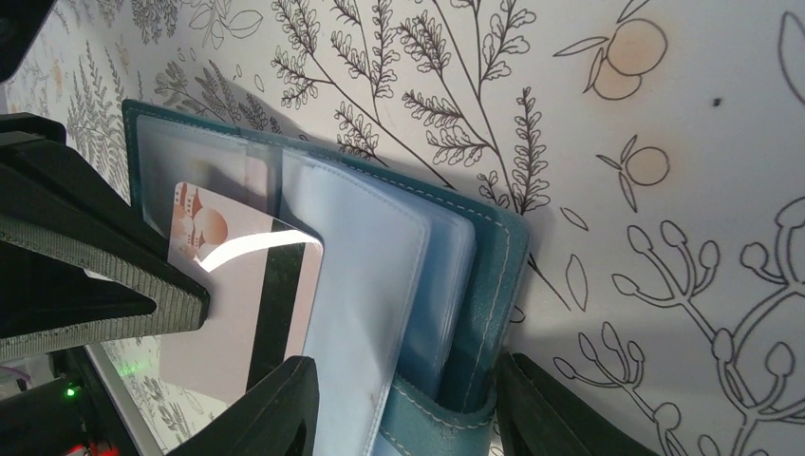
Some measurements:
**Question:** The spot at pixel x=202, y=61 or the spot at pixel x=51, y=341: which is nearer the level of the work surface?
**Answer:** The spot at pixel x=202, y=61.

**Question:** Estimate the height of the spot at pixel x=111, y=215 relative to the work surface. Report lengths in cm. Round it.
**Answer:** 4 cm.

